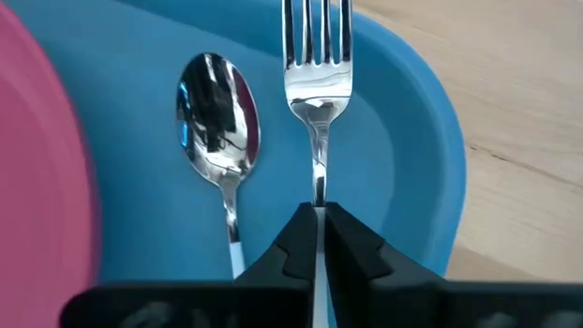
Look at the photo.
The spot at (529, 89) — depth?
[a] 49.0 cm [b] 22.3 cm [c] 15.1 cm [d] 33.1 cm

[c]

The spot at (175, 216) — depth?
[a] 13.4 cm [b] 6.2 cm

[a]

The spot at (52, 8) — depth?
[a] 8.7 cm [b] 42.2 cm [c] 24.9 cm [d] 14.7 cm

[d]

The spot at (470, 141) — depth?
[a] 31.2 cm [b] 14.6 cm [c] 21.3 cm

[b]

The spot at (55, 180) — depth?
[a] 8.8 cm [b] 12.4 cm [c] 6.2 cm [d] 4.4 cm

[b]

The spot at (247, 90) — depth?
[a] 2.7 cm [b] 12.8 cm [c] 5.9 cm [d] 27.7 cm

[b]

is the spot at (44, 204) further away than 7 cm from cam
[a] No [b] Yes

[b]

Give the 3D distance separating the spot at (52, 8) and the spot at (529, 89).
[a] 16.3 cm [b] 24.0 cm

[b]

